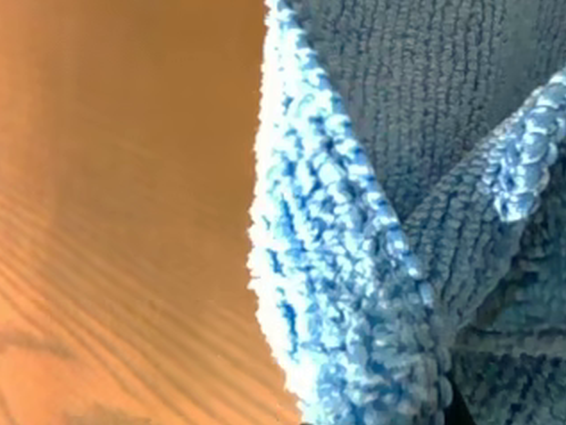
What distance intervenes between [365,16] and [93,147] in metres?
0.161

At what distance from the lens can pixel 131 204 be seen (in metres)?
0.245

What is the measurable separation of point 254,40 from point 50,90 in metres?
0.121

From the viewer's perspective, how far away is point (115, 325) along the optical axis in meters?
0.259

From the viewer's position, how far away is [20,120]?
292mm

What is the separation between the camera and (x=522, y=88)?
0.123 meters

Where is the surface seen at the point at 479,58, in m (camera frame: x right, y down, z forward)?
(0.045, -0.035, 0.125)

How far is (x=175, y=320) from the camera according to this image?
234 mm

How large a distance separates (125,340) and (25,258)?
0.254 feet

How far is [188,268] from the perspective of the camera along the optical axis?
0.227 meters

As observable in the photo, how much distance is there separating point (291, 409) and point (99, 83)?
15.2 cm

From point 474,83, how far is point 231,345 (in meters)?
0.133

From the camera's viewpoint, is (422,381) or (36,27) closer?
(422,381)

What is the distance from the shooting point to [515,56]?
0.124 meters

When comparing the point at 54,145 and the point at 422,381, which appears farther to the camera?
the point at 54,145

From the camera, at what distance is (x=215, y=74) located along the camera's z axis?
20.9cm

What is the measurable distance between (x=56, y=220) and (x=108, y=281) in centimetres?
4.3

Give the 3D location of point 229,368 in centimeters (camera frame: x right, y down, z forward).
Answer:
(-1.8, 5.5, 21.8)

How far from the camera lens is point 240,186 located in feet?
0.676

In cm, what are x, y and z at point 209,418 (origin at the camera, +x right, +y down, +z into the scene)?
(-2.5, 7.6, 22.7)
